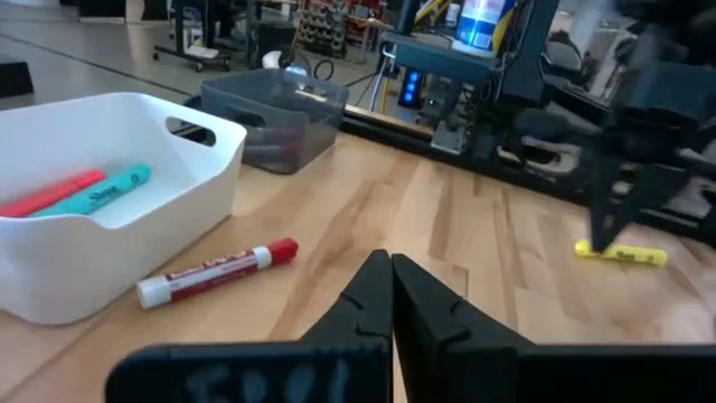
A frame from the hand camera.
From this vantage point, how far off is the spot at <622, 131>? Approx. 11.4 inches
From this vantage point, how far off is the red-capped marker @ <218, 272>? Approx. 10.2 inches
From this vantage point, how far off is the spot at <359, 152>? Approx. 21.8 inches
From this vantage point, how far off is the spot at <157, 152>? Approx. 14.0 inches
From this vantage point, how far off is the spot at <644, 321>? Approx. 13.3 inches
From this vantage point, how far off is the spot at <101, 18>? Approx. 178.5 inches
Find the depth of the spot at <271, 137>. Approx. 16.4 inches
300 inches — is the spot at <359, 43> closer than that to the camera? Yes
